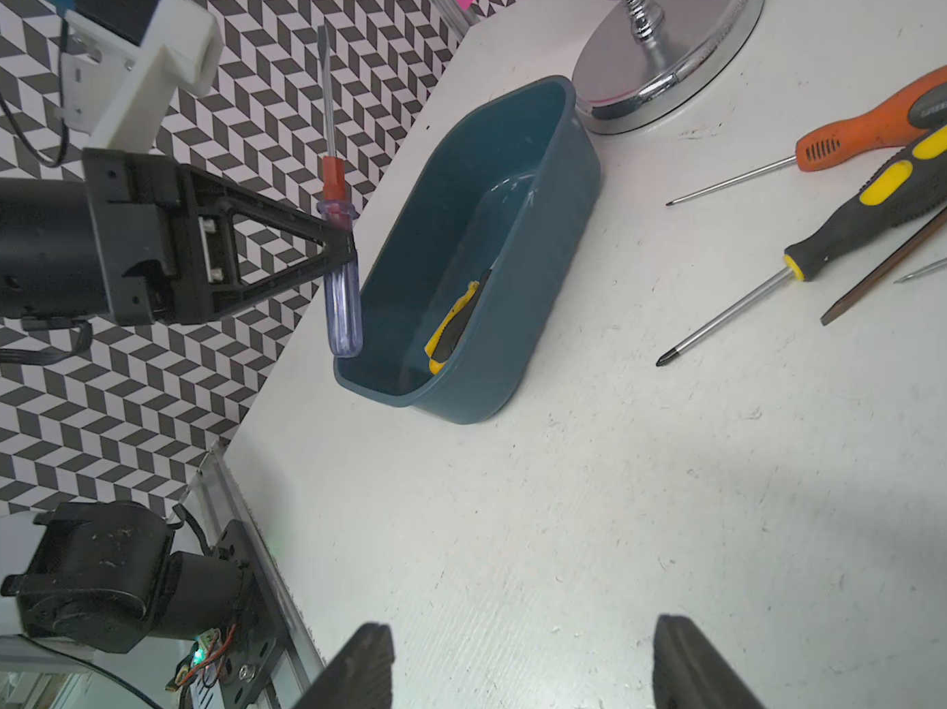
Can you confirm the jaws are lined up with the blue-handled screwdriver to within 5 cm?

Nope

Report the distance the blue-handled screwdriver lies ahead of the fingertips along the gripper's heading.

18.8 cm

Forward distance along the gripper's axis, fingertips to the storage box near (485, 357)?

18.0 cm

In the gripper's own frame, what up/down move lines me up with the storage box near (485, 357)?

Down 2.4 cm

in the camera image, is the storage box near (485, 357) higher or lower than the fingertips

Higher

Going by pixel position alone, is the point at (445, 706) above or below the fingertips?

Below

